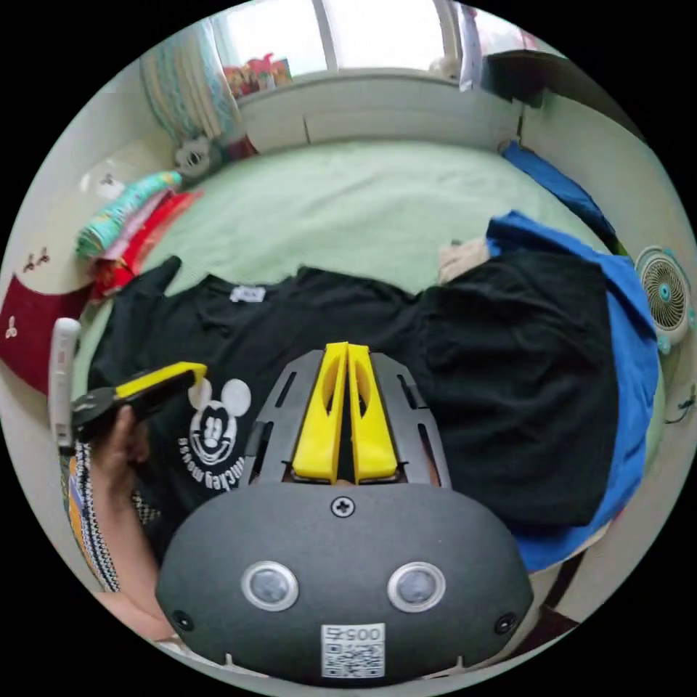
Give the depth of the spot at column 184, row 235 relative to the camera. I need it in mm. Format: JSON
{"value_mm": 447}

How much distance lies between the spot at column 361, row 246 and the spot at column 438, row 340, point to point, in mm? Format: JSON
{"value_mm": 199}

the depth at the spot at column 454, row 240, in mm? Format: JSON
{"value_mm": 281}

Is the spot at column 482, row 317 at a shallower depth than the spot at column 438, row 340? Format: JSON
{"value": true}

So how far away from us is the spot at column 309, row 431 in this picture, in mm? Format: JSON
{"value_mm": 70}

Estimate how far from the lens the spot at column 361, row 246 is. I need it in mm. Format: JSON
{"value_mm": 294}

